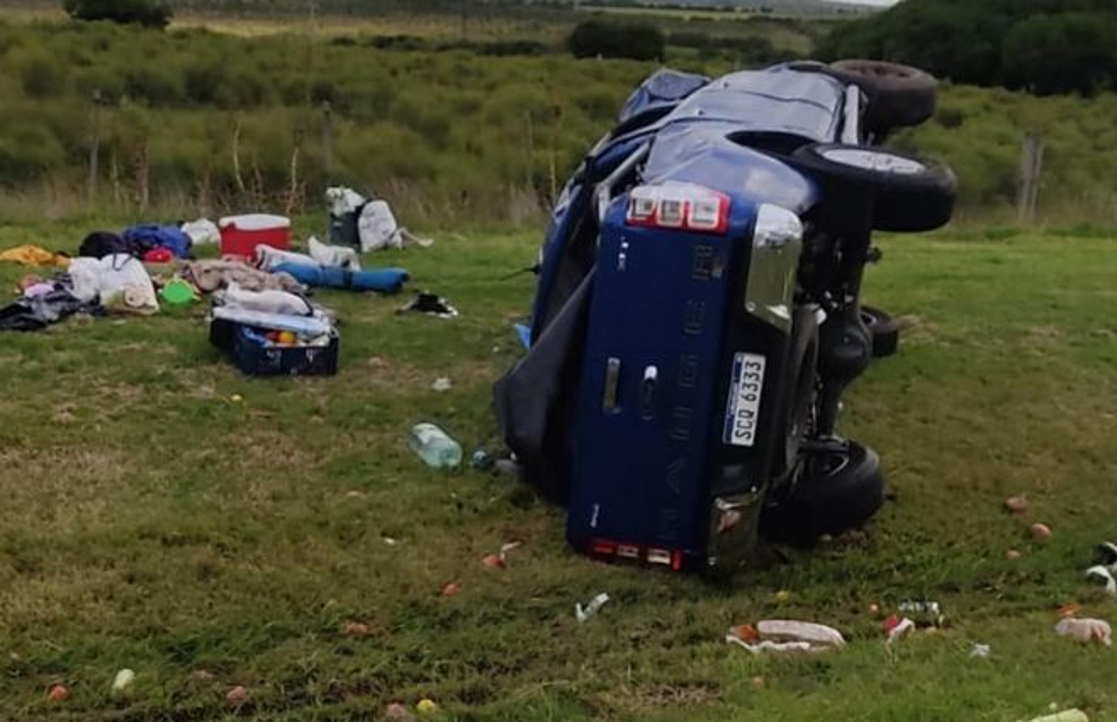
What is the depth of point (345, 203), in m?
10.625
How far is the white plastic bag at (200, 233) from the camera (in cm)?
1058.6
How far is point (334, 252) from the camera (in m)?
9.410
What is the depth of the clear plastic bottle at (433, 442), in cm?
579.7
